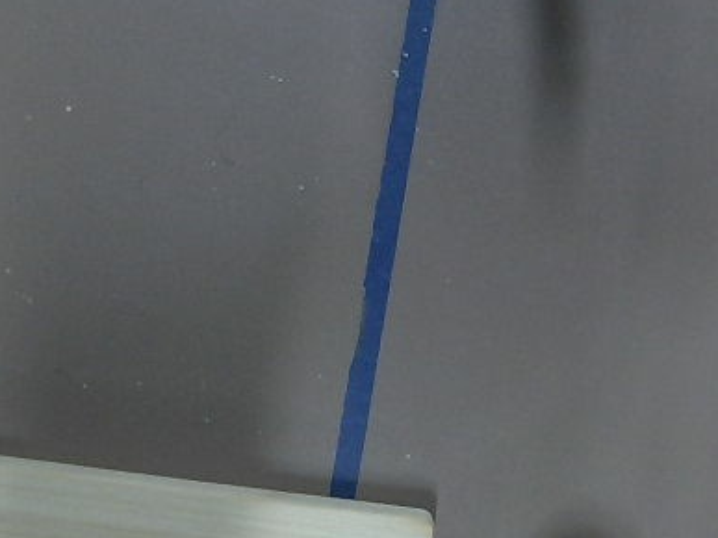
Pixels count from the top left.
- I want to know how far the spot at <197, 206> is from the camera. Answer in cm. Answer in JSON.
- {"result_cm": 33.5}
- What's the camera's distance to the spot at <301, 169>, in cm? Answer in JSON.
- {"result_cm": 33.3}
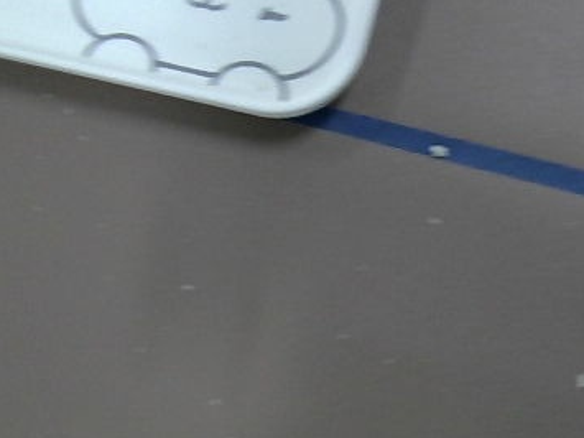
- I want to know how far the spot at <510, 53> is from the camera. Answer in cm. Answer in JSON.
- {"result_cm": 30.7}
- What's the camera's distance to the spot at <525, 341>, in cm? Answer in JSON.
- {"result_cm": 28.1}
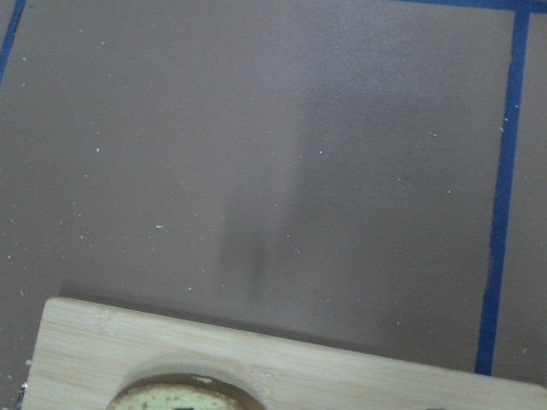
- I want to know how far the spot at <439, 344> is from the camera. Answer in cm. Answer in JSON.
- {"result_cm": 25.6}
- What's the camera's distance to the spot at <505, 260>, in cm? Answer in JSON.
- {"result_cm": 25.8}
